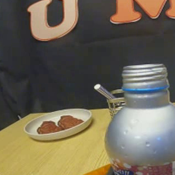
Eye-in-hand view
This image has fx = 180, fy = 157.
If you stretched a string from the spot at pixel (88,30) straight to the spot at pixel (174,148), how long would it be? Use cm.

About 86.8 cm.

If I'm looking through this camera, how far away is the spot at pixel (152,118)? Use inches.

Looks like 3.9 in.

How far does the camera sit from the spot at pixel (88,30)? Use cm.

It's 87.6 cm away.

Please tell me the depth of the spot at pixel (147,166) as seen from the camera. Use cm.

9.1 cm or so.

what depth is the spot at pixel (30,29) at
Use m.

I'd say 1.072 m.

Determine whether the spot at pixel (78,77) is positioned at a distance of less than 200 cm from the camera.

yes

